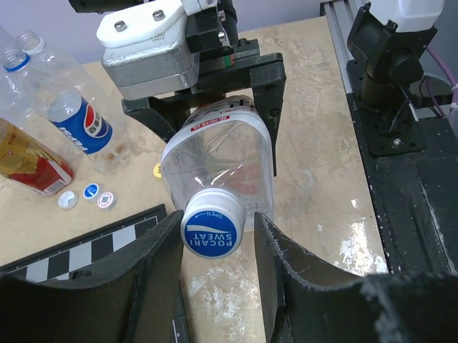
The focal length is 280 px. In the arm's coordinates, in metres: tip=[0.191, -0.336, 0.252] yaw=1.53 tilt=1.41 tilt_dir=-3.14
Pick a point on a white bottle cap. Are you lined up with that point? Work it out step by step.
White bottle cap: at (215, 214)
Spot straight below the gripper: (218, 219)
Offset right in the picture ≈ 0.005 m
Offset up in the picture ≈ -0.007 m
Picture right, in the arm's axes = (cos(yaw), sin(yaw)) = (cos(1.53), sin(1.53)) = (0.041, 0.999)
Picture up, in the arm's axes = (-sin(yaw), cos(yaw)) = (-0.999, 0.041)
Move = offset right × picture right + offset up × picture up = 0.005 × (0.041, 0.999) + (-0.007) × (-0.999, 0.041) = (0.007, 0.005) m
New position = tip + move = (0.191, -0.336) + (0.007, 0.005) = (0.198, -0.331) m
Distance to move = √(0.007² + 0.005²) = 0.009 m
Lined up (within 0.02 m)? 0.009 < 0.02, so yes
